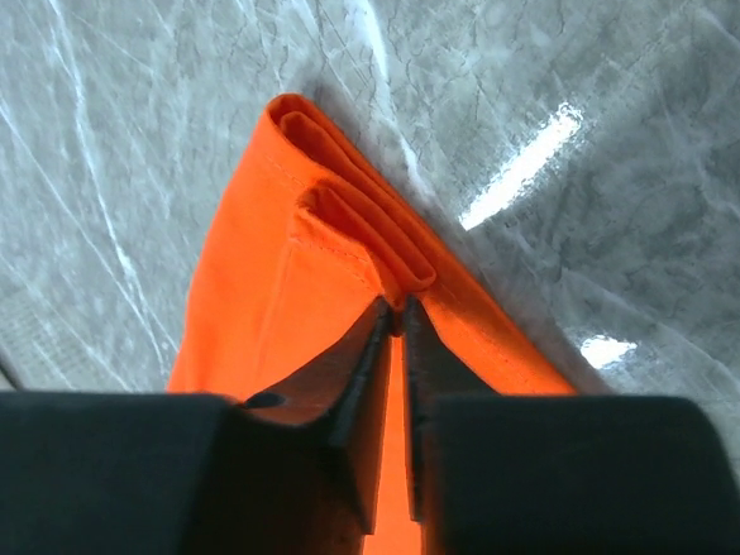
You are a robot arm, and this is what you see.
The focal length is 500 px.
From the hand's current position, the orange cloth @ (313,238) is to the left.
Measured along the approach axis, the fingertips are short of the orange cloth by two centimetres.
